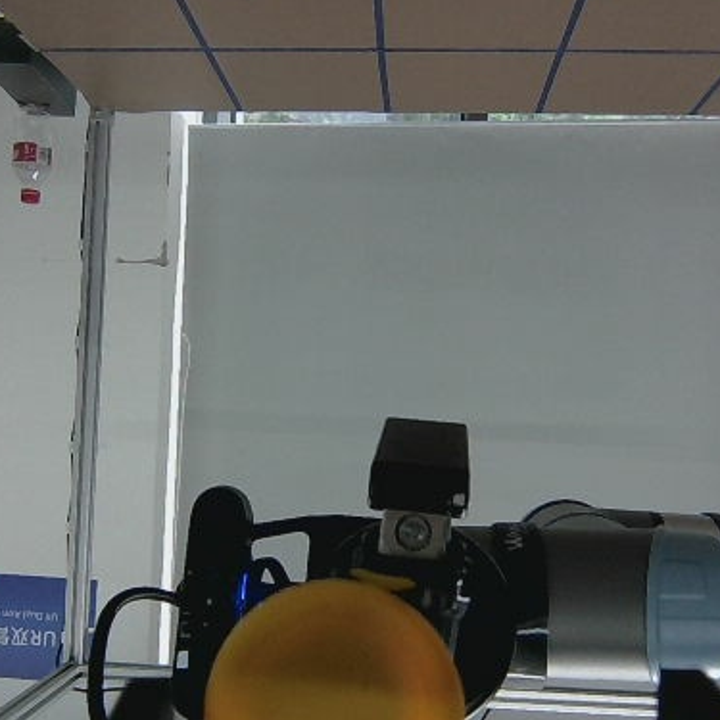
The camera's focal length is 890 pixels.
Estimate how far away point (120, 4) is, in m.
1.084
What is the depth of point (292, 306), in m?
2.438
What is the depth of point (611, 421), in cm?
234.5
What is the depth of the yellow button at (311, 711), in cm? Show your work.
Physical size ≈ 5.6 cm
Edges: (206, 711), (463, 711)
Size in the image = 463 − 206 = 257 px
Distance = focal length × physical size ÷ size in the image = 890 × 5.6 ÷ 257 = 19.4 cm
